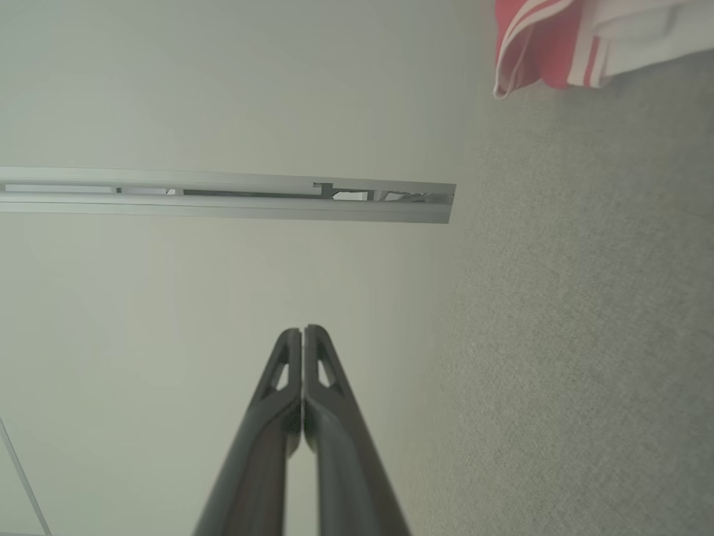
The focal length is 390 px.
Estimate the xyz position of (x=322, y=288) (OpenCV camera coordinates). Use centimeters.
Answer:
(-6.6, 3.8, 73.4)

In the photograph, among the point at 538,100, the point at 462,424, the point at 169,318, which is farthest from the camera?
the point at 169,318

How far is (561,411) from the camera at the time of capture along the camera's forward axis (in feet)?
0.659

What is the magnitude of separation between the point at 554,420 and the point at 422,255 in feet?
1.768

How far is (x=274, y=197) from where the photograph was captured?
675 mm

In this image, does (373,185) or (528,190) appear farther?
(373,185)

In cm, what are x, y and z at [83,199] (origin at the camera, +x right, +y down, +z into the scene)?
(-47.6, -12.3, 62.8)

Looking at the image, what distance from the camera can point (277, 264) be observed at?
28.00 inches

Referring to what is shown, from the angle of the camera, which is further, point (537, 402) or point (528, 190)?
point (528, 190)

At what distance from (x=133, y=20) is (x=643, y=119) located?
0.667 m

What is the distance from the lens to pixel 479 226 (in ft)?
1.050

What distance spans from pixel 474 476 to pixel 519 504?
0.055m

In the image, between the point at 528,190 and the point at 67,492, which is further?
the point at 67,492

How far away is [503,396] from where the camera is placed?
0.250 m

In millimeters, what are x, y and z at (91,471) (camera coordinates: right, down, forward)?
(-633, 485, 805)

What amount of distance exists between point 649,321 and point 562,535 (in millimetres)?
112

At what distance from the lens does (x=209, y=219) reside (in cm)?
67.1

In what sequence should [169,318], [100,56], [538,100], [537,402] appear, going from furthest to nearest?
1. [169,318]
2. [100,56]
3. [538,100]
4. [537,402]

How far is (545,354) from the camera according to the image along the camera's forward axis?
0.715 ft

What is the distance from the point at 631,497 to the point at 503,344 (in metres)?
0.109

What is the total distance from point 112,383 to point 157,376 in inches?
3.97

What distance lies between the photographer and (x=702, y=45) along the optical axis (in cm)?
15.4

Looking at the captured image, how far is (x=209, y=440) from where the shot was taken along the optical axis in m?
0.817
